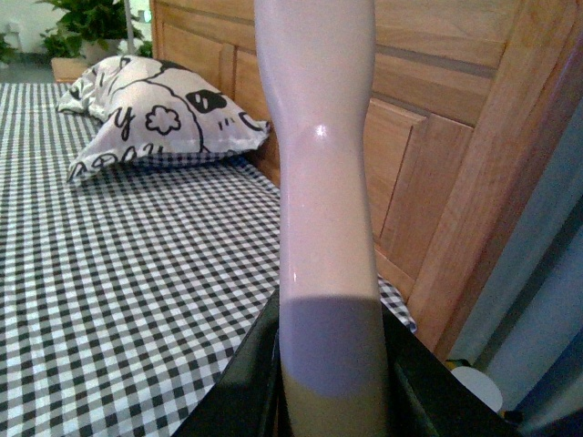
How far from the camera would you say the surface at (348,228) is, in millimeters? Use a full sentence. The distance between the lens and the surface at (348,228) is 82 mm.
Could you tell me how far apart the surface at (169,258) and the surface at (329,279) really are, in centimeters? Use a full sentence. Measured in 3D, the distance from the surface at (169,258) to the surface at (329,279) is 50.2 cm.
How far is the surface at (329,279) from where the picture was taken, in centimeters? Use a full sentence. Along the camera's viewing axis, the surface at (329,279) is 7.7 cm out.
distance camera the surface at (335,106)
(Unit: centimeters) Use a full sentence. The surface at (335,106) is at a depth of 9.6 cm.
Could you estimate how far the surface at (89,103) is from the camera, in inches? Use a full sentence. The surface at (89,103) sits 38.1 in from the camera.
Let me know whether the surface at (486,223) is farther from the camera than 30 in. no
